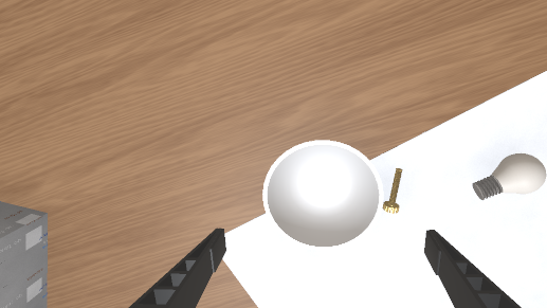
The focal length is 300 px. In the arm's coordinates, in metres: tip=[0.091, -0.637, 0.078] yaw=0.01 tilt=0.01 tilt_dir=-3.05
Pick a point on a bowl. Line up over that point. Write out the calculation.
Bowl: pixel (322, 195)
Spot straight below the gripper: (325, 188)
Gap right in the image ≈ -0.001 m
Gap up in the image ≈ -0.005 m
Image right, in the arm's axes = (cos(yaw), sin(yaw)) = (cos(0.01), sin(0.01)) = (1.000, 0.010)
Image up, in the arm's axes = (-sin(yaw), cos(yaw)) = (-0.010, 1.000)
Move = gap right · image right + gap up · image up = -0.001 · (1.000, 0.010) + (-0.005) · (-0.010, 1.000) = (-0.001, -0.005) m
New position = tip + move = (0.091, -0.637) + (-0.001, -0.005) = (0.090, -0.642) m
Length of the move = √((-0.001)² + (-0.005)²) = 0.005 m
Lined up already (within 0.02 m)? 0.005 < 0.02, so yes
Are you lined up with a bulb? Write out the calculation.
Bulb: pixel (513, 177)
Spot straight below the gripper: (325, 188)
Gap right in the image ≈ 0.125 m
Gap up in the image ≈ 0.017 m
Image right, in the arm's axes = (cos(yaw), sin(yaw)) = (cos(0.01), sin(0.01)) = (1.000, 0.010)
Image up, in the arm's axes = (-sin(yaw), cos(yaw)) = (-0.010, 1.000)
Move = gap right · image right + gap up · image up = 0.125 · (1.000, 0.010) + 0.017 · (-0.010, 1.000) = (0.125, 0.018) m
New position = tip + move = (0.091, -0.637) + (0.125, 0.018) = (0.216, -0.619) m
Length of the move = √(0.125² + 0.018²) = 0.126 m
Lined up (within 0.02 m)? 0.126 ≥ 0.02, so no
